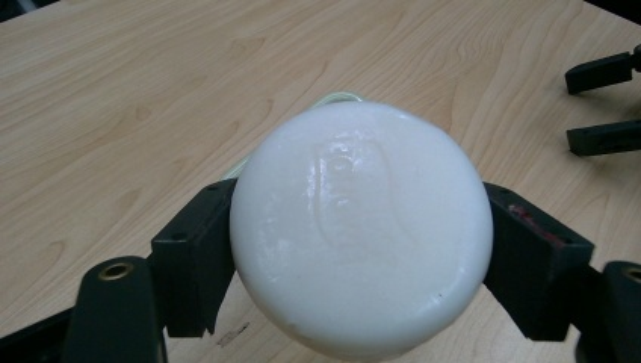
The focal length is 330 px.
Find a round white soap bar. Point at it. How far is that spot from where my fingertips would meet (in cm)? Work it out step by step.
Where the fingertips would meet: at (350, 200), depth ~ 11.2 cm
Round white soap bar: at (362, 217), depth ~ 7.3 cm
Forward = object depth - fingertip depth = 7.3 - 11.2 = -3.9 cm
Right of the fingertips ~ -0.1 cm
Down from the fingertips ~ 0.1 cm
Distance = sqrt(forward**2 + right**2 + down**2) = sqrt((-3.9)**2 + (-0.1)**2 + 0.1**2) = 3.9 cm
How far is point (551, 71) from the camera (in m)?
0.292
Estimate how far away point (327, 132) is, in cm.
8.2
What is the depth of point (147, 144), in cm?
23.4
